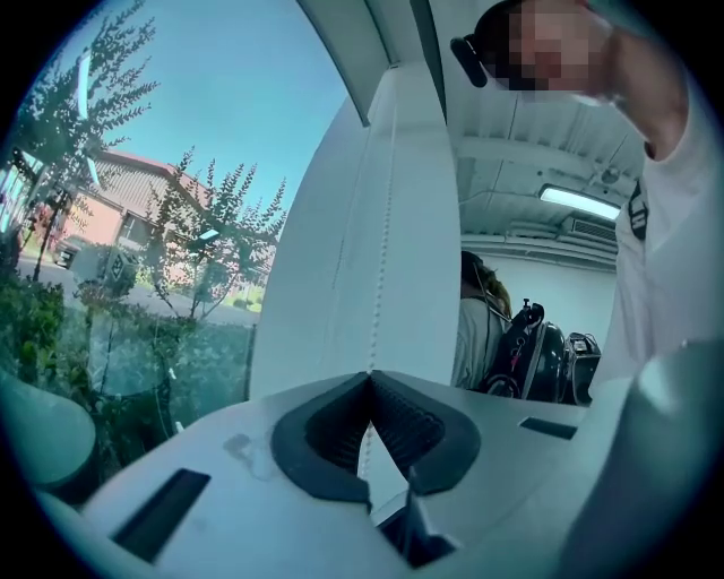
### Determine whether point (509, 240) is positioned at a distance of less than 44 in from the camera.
Nope.

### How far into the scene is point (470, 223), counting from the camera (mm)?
Around 2327 mm.

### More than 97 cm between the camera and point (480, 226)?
Yep.

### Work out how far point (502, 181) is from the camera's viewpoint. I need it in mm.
Around 1422 mm.

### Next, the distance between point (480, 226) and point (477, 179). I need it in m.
Around 1.001 m.

